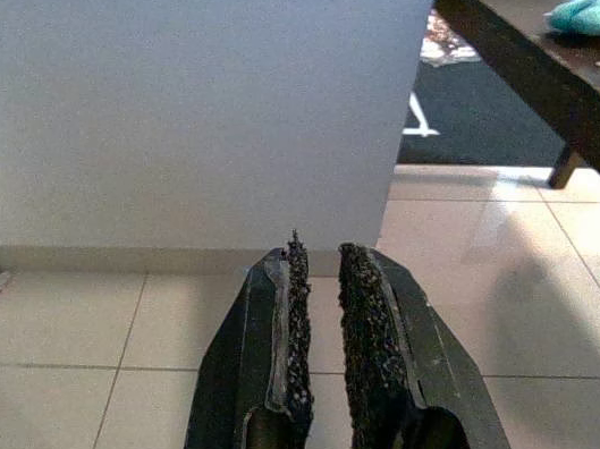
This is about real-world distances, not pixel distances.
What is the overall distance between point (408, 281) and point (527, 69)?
0.542 m

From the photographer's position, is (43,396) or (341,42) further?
(43,396)

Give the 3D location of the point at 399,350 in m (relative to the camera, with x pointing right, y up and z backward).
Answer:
(0.016, -0.020, -0.075)

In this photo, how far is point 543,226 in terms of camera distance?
119.6 cm

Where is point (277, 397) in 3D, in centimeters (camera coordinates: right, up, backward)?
(-0.3, -2.5, -6.7)

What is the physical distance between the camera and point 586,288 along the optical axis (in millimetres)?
1059

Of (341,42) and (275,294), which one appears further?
(341,42)

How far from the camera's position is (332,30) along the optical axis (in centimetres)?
70.9

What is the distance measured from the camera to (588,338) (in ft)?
3.203

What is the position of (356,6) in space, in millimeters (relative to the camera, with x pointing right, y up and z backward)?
(86, 331, -685)

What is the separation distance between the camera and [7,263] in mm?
1047

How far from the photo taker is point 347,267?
10.5 cm

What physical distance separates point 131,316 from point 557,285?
952 millimetres

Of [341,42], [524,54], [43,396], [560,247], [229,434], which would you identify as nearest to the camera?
[229,434]

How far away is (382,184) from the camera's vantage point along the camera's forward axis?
36.06 inches

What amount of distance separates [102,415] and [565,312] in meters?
0.966

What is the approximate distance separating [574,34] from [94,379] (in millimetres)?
964

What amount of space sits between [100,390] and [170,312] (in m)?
0.206

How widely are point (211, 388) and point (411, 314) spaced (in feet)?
0.119

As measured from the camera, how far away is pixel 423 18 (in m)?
0.708

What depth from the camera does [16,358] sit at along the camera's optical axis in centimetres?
91.6

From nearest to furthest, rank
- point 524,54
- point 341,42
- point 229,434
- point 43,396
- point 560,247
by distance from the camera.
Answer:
point 229,434 < point 524,54 < point 341,42 < point 43,396 < point 560,247

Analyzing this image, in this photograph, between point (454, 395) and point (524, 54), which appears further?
point (524, 54)
